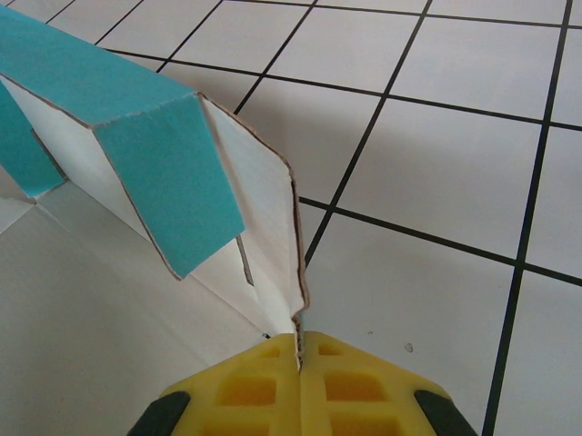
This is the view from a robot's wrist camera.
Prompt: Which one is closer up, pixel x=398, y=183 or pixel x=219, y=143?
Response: Pixel x=219, y=143

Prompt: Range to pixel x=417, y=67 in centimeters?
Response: 26.0 cm

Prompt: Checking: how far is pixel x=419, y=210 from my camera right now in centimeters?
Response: 20.0 cm

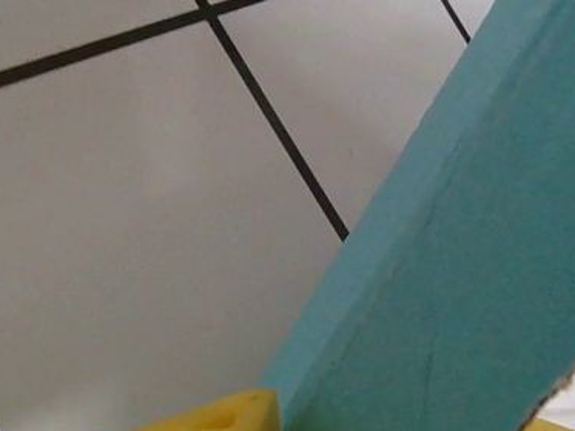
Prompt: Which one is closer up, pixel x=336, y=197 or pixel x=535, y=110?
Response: Pixel x=535, y=110

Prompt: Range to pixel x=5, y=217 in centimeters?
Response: 14.0 cm

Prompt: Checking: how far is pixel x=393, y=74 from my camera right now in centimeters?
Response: 20.8 cm

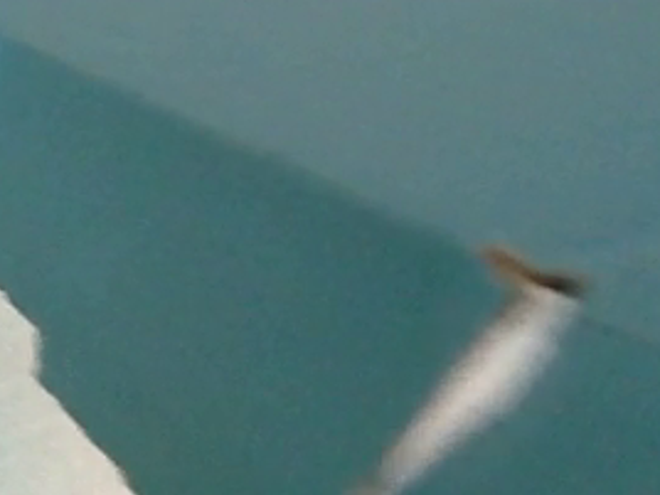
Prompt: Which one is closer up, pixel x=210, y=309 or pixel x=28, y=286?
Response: Pixel x=210, y=309

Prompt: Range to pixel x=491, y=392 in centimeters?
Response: 6.2 cm

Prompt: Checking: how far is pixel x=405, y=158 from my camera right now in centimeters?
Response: 7.6 cm

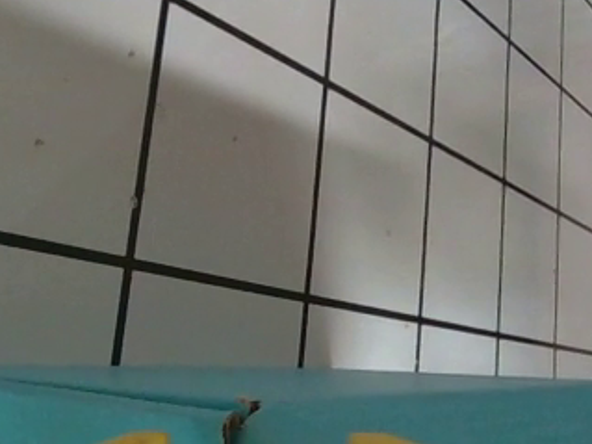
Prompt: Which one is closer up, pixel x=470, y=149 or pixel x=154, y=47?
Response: Pixel x=154, y=47

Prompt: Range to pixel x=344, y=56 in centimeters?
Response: 35.4 cm

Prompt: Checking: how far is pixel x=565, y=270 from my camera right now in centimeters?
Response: 57.8 cm

